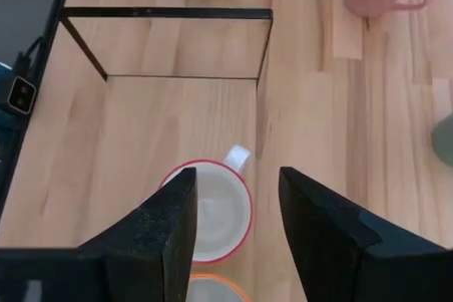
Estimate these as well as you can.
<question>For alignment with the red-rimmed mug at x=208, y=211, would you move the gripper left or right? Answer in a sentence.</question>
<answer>Horizontally, the red-rimmed mug at x=208, y=211 is offset from the gripper to the left.</answer>
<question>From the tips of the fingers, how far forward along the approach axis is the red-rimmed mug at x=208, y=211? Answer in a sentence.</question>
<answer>The remaining forward travel before the fingers are even with the red-rimmed mug at x=208, y=211 is 5.6 in.</answer>
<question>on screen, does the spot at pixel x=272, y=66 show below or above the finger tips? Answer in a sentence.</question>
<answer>In the camera image, the spot at pixel x=272, y=66 is above the finger tips.</answer>
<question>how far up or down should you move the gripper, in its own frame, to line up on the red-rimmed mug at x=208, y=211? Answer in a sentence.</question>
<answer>For the arm to point straight at the red-rimmed mug at x=208, y=211, its up/down shift in the gripper frame is 4.6 in down.</answer>
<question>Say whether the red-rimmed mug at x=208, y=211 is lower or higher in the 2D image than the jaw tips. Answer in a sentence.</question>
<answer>The red-rimmed mug at x=208, y=211 is lower in the 2D image.</answer>
